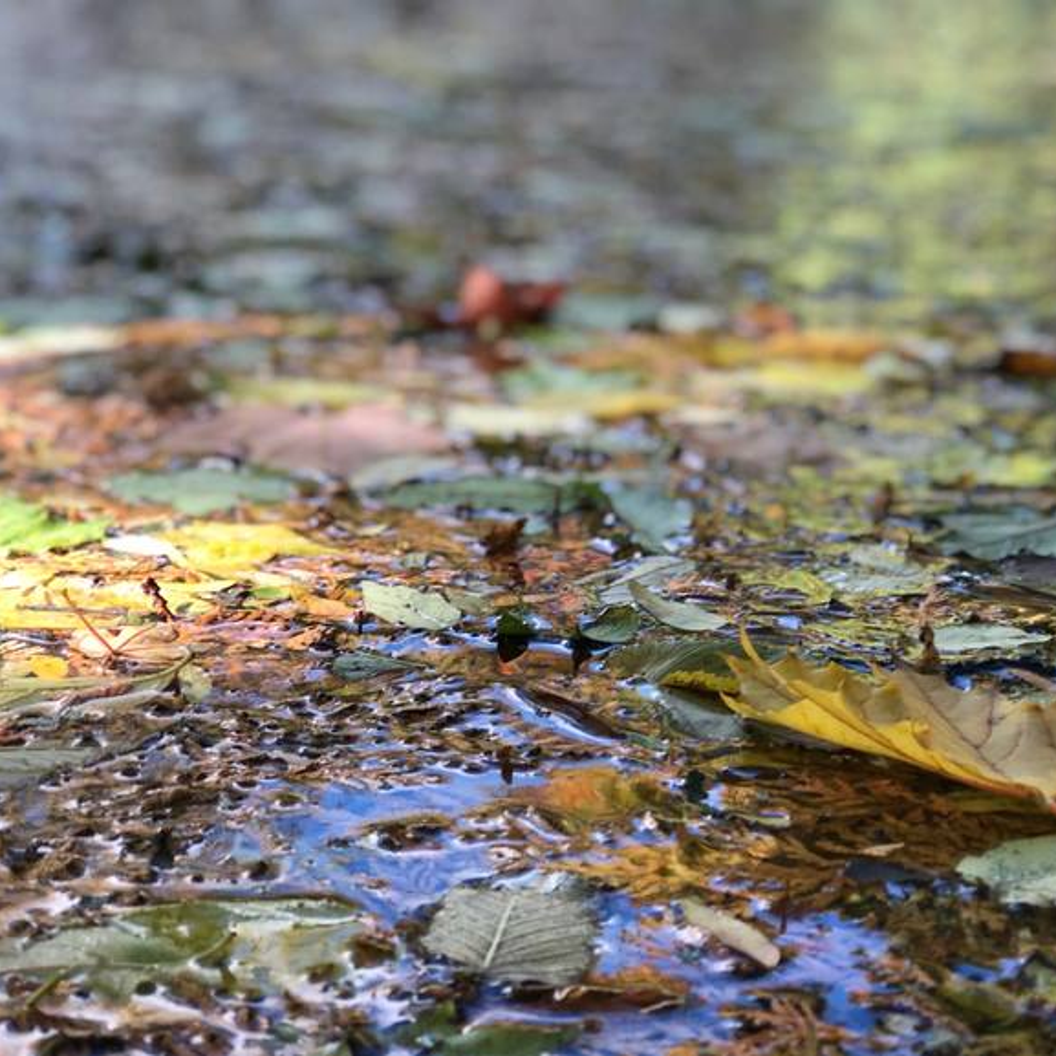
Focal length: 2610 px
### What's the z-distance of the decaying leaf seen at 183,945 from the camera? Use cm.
About 57.1 cm.

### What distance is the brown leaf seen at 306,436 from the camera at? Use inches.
Looks like 38.0 in.

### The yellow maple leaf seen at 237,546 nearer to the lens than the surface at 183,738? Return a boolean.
false

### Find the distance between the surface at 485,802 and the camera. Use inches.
That's 24.8 in.

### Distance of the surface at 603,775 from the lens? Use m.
That's 0.642 m.

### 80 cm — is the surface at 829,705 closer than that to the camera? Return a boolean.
true

